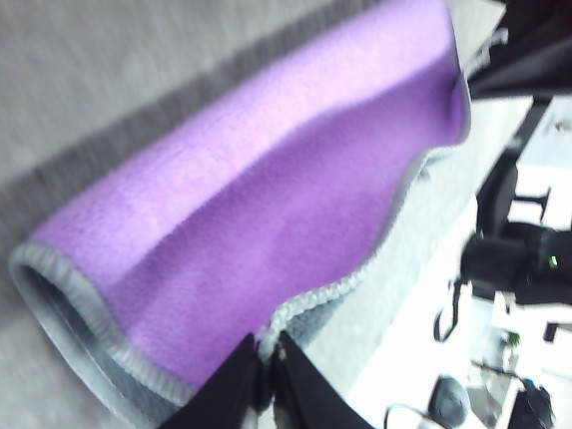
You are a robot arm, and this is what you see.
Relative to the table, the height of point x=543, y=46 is 7.8 cm.
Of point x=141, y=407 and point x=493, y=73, point x=493, y=73 is higher.
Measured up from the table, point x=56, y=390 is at 0.0 cm.
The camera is 11.9 cm above the table.
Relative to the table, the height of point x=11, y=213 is 0.0 cm.
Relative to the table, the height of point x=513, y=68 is 6.4 cm.
